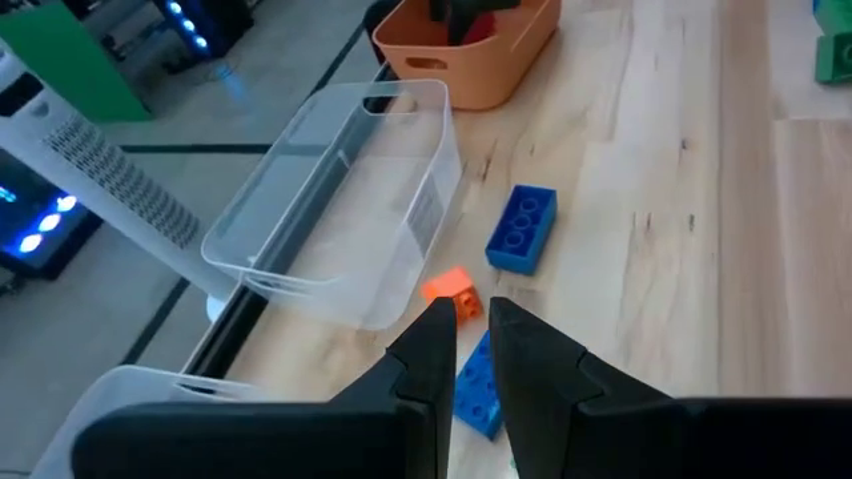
Is the gripper lined up with the small orange block at (450, 285) to within 1 in? Write 1 for yes and 0 for no. 0
How far past the fingertips, in the pointing direction, is the small orange block at (450, 285)? 6.4 in
L/R offset to the green block at (832, 44) from the tips? right: 11.9 in
What depth would a depth sensor at the camera report for the green block at (832, 44)? 13.1 in
Horizontally speaking, is the blue block at (515, 244) right of the tool tip? Write 1 for yes and 0 for no. 1
Project the fingertip-to-blue block at (515, 244) vector onto the approach axis: how long is it? 7.7 in
